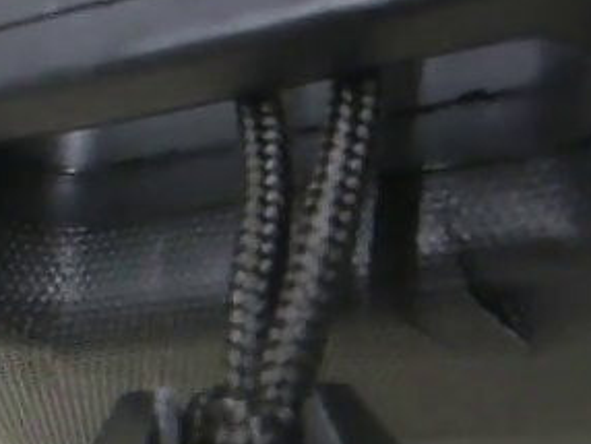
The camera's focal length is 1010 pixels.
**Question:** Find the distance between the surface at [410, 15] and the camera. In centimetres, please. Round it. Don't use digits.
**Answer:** eleven centimetres

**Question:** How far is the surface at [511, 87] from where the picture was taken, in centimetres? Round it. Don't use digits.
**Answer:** thirteen centimetres

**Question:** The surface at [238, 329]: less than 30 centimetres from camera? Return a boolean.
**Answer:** true

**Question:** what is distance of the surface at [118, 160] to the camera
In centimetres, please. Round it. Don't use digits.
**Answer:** fifteen centimetres

